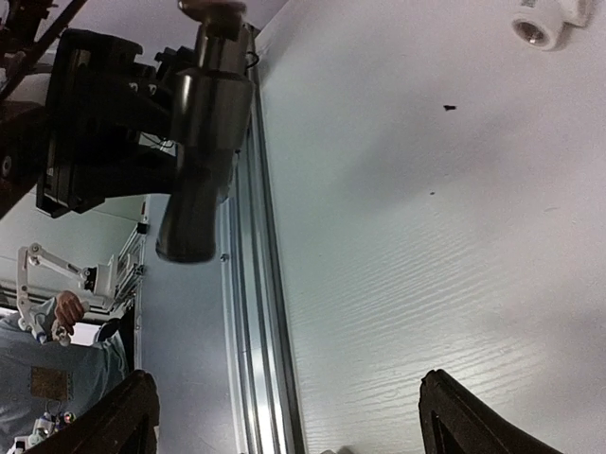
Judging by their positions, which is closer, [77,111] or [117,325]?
[77,111]

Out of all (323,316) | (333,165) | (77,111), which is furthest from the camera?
(333,165)

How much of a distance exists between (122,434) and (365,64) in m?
0.349

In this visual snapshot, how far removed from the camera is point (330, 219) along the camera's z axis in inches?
11.65

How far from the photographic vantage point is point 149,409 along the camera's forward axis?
0.081 meters

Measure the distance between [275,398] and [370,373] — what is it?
11.2cm

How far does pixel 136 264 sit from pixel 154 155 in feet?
2.212

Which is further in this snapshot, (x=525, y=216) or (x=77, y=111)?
(x=525, y=216)

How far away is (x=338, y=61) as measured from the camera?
343 millimetres

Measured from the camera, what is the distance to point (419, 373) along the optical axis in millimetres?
194

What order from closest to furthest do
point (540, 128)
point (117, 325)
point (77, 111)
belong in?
point (77, 111) → point (540, 128) → point (117, 325)

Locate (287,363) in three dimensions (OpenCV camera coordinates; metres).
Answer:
(-0.008, 0.131, 0.296)

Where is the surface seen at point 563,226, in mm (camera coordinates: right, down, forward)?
(153, -1, 144)

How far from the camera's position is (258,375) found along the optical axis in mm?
310

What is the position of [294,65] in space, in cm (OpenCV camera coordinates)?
(-0.2, -22.6, 41.8)

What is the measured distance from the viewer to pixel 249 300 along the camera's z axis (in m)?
0.352

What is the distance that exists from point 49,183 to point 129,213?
5.799ft

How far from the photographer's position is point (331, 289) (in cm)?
27.6

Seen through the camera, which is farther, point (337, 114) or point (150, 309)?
point (150, 309)

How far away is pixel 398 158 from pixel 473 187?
72 millimetres

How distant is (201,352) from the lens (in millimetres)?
421

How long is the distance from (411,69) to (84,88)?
255 mm

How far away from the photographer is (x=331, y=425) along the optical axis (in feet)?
0.776
